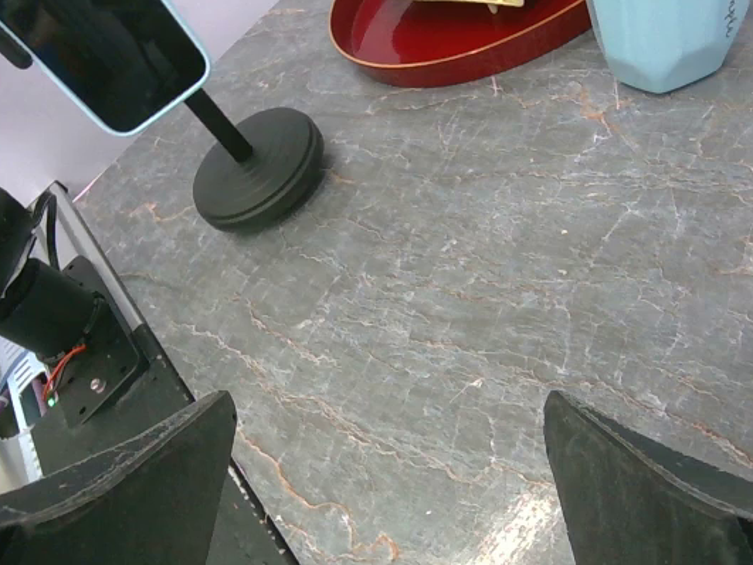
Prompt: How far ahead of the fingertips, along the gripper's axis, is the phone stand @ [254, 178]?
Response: ~269 millimeters

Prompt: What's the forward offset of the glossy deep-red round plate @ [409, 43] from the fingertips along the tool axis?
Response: ~396 millimeters

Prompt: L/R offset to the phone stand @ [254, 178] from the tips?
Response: left 101 millimeters

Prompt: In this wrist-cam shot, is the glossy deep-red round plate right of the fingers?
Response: yes

